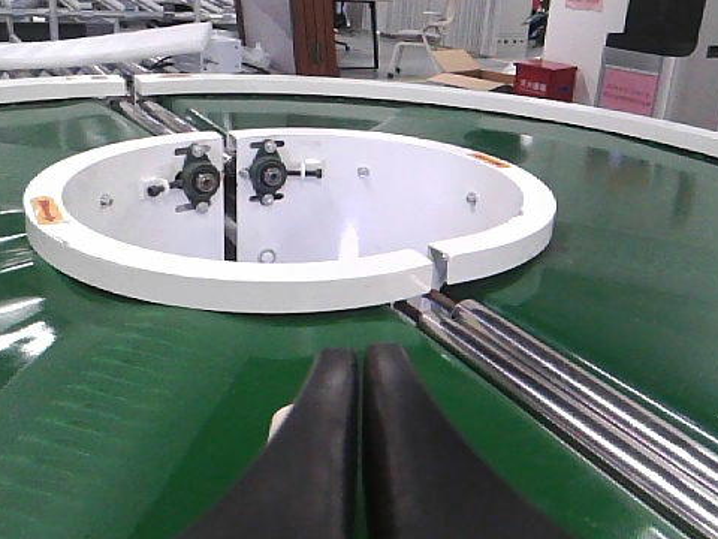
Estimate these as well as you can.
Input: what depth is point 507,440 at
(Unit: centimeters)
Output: approximately 53.1 centimeters
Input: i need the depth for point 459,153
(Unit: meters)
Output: approximately 1.123 meters
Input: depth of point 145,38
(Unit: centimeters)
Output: approximately 195.3 centimeters
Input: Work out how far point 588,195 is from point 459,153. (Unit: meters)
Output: approximately 0.199 meters
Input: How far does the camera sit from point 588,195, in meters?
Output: approximately 1.101 meters
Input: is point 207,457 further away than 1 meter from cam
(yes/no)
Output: no
